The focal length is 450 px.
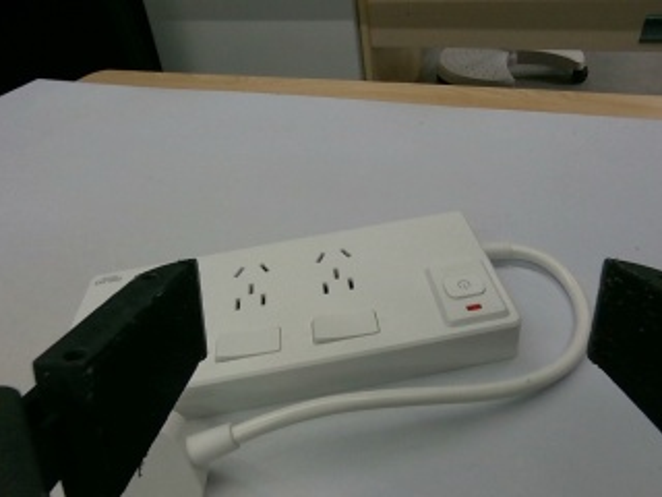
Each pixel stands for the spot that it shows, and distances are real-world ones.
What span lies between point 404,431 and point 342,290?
7.0 cm

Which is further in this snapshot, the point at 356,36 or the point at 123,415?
the point at 356,36

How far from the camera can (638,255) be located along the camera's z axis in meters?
0.241

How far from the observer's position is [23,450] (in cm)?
5.2

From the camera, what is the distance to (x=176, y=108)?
49.8 cm

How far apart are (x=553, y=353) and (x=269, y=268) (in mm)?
147

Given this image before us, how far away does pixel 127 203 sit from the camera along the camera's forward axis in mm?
360

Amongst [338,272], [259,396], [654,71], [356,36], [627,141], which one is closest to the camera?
[259,396]

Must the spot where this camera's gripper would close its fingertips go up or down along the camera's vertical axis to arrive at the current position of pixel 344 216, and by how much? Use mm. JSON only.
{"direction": "up", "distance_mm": 28}

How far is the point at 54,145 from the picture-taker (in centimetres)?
46.9

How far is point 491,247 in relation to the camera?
25.1 centimetres

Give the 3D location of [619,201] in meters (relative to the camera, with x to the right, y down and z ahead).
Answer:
(0.184, -0.030, 0.275)

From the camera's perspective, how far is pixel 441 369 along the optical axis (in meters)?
0.205

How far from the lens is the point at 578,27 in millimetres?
1146

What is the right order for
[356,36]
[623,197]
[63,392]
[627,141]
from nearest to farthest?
[63,392] < [623,197] < [627,141] < [356,36]

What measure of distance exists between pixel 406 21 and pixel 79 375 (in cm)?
144.8

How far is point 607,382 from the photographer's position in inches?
7.50

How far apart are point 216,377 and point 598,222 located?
0.768 feet

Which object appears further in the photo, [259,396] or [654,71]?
[654,71]

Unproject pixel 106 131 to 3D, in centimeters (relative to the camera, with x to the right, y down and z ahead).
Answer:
(-23.2, -12.1, 47.8)

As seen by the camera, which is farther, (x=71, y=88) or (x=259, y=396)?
(x=71, y=88)

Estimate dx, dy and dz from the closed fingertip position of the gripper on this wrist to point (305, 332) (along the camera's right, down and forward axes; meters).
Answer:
(-0.026, 0.032, 0.093)

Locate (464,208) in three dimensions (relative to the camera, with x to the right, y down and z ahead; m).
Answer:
(0.089, -0.027, 0.293)

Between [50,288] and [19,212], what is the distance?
0.399 ft

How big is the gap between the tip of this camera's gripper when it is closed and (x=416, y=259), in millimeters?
121

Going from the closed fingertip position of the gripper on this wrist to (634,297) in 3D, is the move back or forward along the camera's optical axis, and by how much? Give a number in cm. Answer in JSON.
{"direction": "back", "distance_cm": 3.2}

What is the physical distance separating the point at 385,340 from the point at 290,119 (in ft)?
0.975
